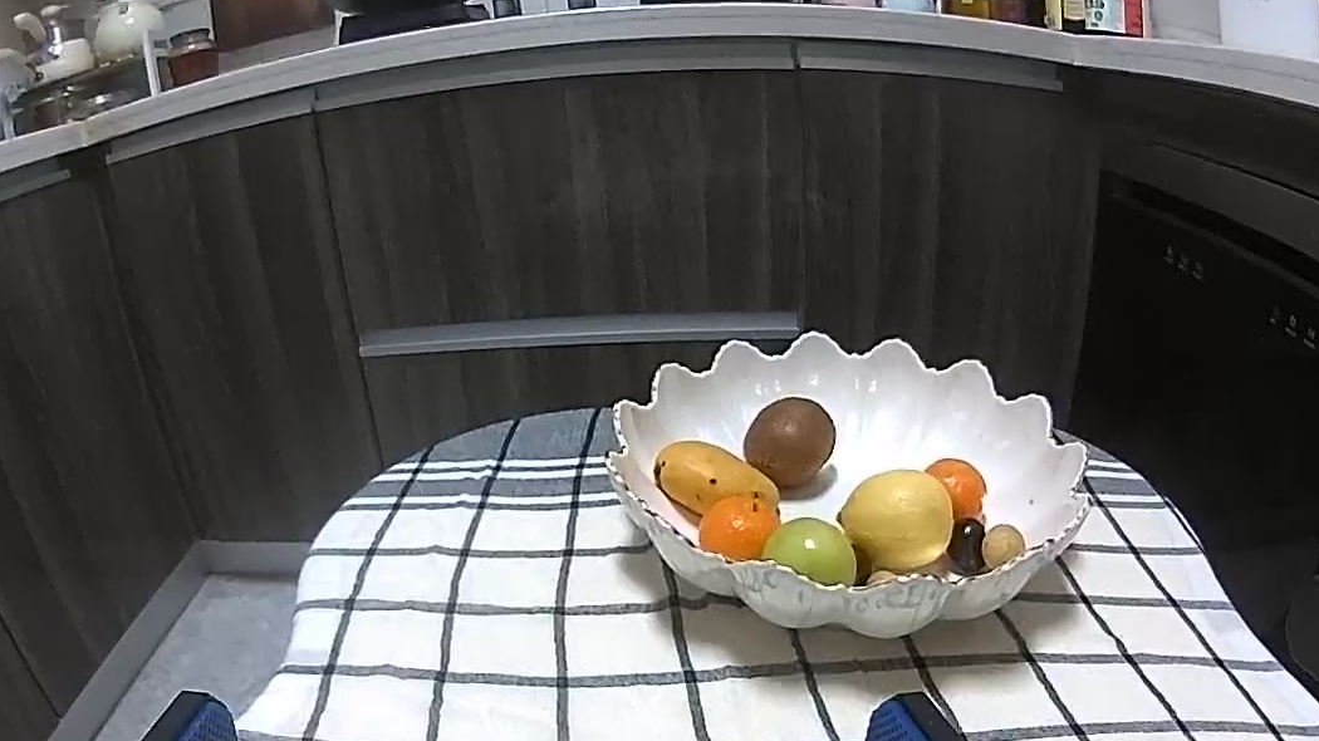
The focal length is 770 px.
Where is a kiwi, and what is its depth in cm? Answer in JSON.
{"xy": [787, 445], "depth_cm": 46.0}
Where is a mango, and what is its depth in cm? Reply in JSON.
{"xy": [696, 472], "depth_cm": 44.3}
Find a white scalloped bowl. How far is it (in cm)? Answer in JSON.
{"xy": [898, 416], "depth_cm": 50.5}
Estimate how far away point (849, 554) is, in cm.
36.0
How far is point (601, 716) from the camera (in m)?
0.347
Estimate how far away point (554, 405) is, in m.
1.036
